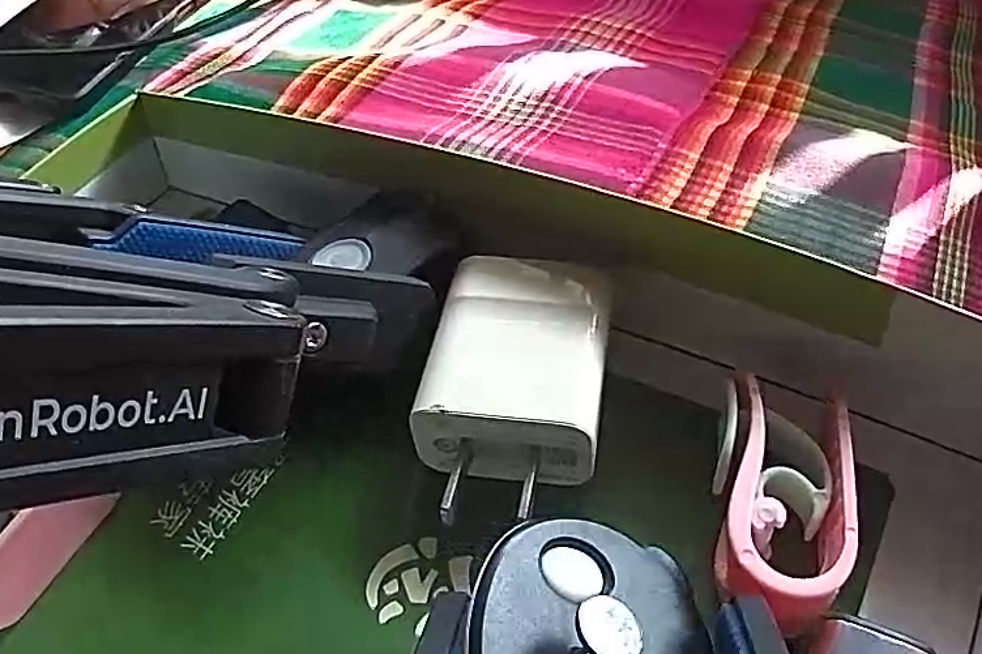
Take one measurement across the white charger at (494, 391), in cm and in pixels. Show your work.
Real size: about 3.2 cm
Endpoints: (419, 384), (600, 402)
Apparent size = sqrt((600 - 419)^2 + (402 - 384)^2) = 182 px
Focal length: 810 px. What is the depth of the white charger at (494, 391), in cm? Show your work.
Distance from the camera = focal length * real size / apparent size = 810 * 3.2 / 182 = 14.2 cm
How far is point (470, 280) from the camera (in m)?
0.155
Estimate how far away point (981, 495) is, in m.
0.148
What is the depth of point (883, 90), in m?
0.260
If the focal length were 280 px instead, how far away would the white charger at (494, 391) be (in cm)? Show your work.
Distance from the camera = focal length * real size / apparent size = 280 * 3.2 / 182 = 4.9 cm
